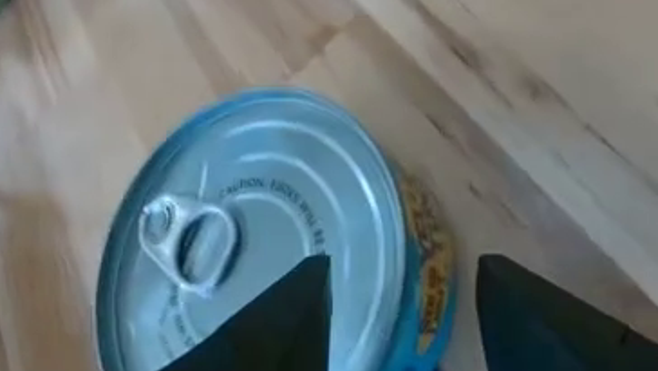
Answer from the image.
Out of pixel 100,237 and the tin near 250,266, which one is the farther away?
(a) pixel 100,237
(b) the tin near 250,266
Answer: a
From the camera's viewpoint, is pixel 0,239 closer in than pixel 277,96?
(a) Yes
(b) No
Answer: b
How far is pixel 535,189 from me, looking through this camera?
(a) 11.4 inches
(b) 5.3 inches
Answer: b
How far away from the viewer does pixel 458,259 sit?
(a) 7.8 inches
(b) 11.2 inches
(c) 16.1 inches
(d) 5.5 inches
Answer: d
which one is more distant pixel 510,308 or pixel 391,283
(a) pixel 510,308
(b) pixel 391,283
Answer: b
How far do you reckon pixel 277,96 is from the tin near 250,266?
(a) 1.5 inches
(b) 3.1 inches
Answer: a
